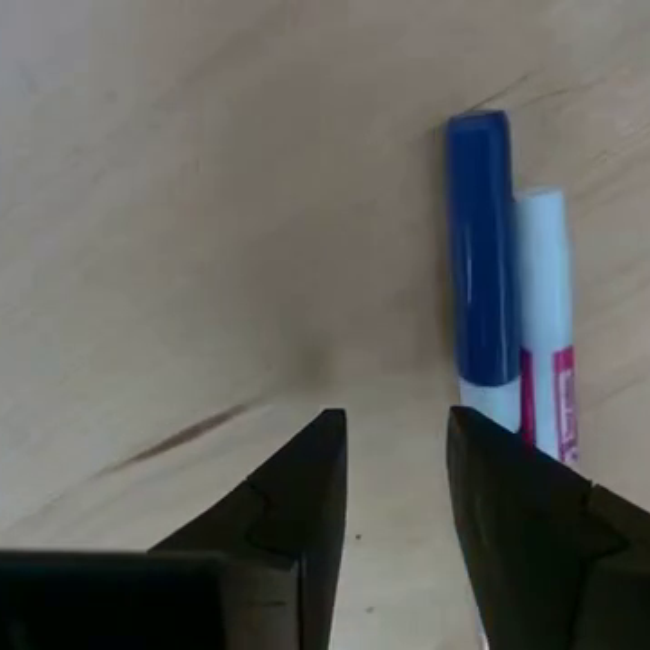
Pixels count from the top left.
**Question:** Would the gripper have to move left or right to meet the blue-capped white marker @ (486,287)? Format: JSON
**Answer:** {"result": "right"}

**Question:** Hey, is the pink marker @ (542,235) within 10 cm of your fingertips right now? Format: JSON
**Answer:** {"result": true}

